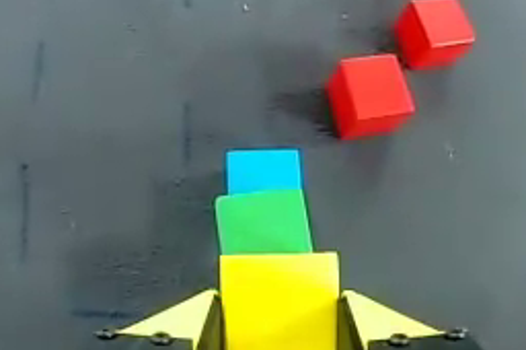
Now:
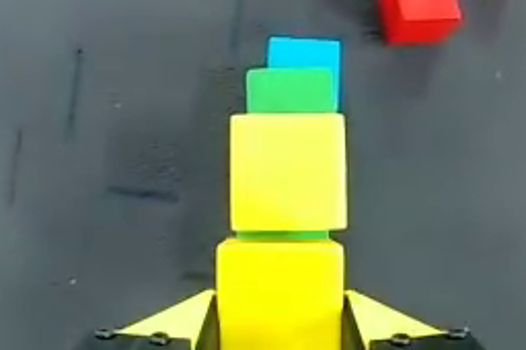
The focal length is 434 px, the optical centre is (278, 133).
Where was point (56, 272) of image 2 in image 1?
out of view
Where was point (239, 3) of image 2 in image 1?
[187, 109]
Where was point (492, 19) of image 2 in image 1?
[440, 101]
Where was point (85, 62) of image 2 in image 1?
[32, 179]
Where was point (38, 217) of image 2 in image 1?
[1, 342]
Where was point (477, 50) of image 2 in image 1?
[429, 135]
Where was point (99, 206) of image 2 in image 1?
[65, 330]
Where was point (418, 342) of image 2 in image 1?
on the gripper
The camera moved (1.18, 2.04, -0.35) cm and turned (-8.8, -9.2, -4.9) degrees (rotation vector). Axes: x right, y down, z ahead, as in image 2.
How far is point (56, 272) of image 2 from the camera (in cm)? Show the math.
In image 1: out of view, so can't triangulate
Estimated depth ≈ 19.5 cm
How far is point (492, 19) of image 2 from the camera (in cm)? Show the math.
In image 1: (440, 101)
Lens distortion: too large to triangulate
Estimated depth ≈ 21.6 cm
